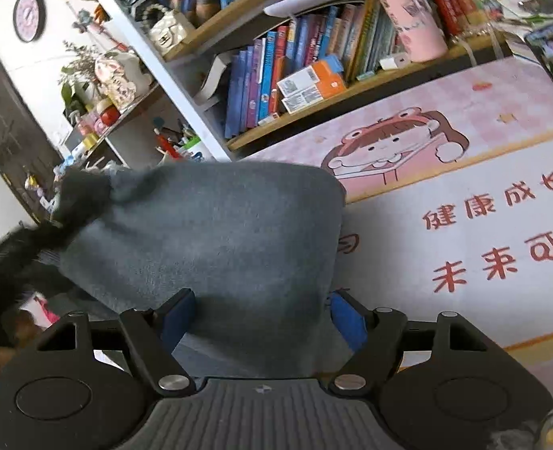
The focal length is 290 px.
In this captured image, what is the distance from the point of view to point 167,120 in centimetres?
106.3

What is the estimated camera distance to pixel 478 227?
0.611 ft

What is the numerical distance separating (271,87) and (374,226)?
54.0cm

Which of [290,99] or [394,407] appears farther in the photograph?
[290,99]

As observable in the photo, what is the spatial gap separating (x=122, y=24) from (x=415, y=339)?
828 millimetres

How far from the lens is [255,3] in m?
0.540

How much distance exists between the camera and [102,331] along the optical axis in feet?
0.250

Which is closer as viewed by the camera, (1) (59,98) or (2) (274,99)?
(2) (274,99)

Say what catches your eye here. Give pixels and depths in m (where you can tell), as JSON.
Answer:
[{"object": "grey garment", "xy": [212, 238]}, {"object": "pink patterned table cover", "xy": [492, 206], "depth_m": 0.191}, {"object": "bookshelf", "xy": [312, 57], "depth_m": 0.598}]

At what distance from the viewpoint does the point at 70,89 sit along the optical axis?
1050 mm

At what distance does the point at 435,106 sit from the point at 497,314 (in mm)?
356

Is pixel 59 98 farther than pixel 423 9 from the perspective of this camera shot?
Yes

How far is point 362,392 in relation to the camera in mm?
54

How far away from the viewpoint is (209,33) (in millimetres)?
598

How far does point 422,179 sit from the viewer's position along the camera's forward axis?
0.885 feet

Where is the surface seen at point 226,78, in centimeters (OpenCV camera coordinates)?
(-12.4, -37.1, 68.5)

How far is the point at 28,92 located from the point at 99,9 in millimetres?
983

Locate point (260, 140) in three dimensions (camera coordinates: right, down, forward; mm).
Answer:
(-40, -217, 749)
